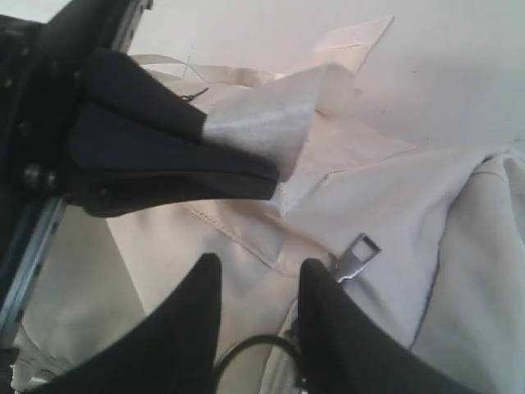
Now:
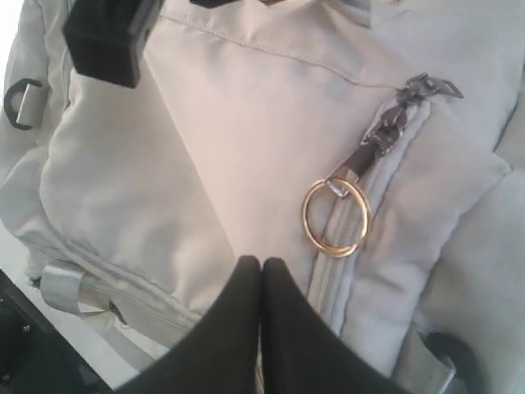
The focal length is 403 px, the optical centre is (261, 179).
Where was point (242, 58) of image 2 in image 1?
hidden
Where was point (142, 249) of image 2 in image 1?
hidden
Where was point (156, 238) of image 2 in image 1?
hidden
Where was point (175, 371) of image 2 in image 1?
on the gripper
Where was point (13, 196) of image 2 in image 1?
out of view
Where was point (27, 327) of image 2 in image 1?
out of view
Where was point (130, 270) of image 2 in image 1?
hidden
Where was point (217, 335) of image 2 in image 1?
on the gripper
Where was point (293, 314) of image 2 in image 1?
on the gripper
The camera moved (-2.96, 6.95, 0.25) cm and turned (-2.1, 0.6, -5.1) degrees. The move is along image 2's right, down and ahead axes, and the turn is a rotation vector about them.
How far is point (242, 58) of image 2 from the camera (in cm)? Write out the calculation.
Same point in image 1: hidden, so can't triangulate
Estimated depth: about 33.4 cm
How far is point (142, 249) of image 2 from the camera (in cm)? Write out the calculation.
Same point in image 1: hidden, so can't triangulate
Estimated depth: about 34.5 cm
